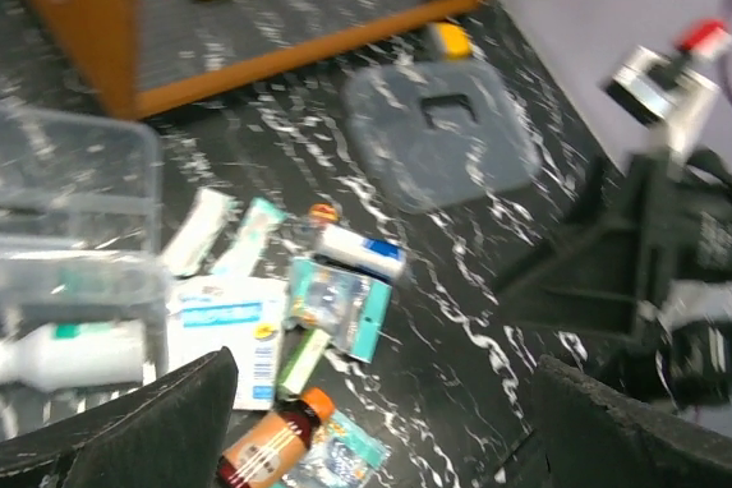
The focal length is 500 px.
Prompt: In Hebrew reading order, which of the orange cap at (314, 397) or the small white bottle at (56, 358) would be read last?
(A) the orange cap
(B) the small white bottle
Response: B

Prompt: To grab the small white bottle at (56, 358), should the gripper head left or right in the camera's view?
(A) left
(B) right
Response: A

